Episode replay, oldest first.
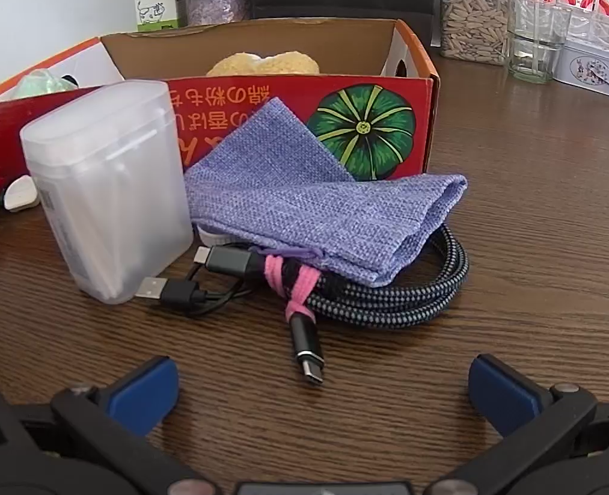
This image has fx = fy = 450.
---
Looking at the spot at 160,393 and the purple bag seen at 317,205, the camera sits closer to the spot at 160,393.
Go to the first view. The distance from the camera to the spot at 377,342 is 0.169 m.
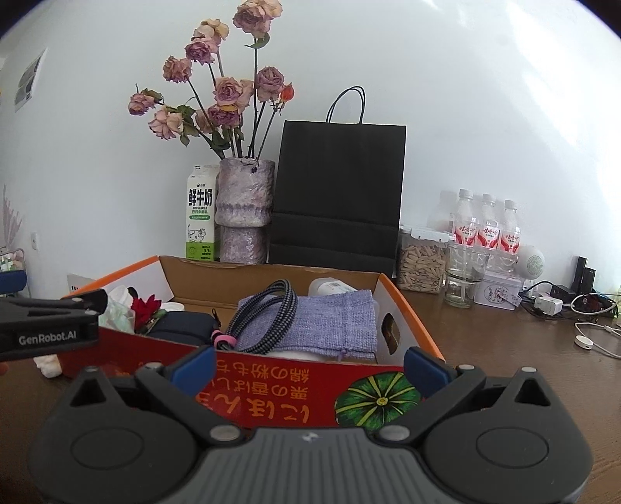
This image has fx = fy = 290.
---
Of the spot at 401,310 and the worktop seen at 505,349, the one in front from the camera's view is the spot at 401,310.
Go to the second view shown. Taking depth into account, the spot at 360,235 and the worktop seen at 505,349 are 0.337 m apart.
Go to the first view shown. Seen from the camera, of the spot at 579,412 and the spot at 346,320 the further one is the spot at 346,320.
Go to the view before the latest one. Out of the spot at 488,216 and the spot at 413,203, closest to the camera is the spot at 413,203.
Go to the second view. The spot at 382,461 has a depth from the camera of 0.046 m.
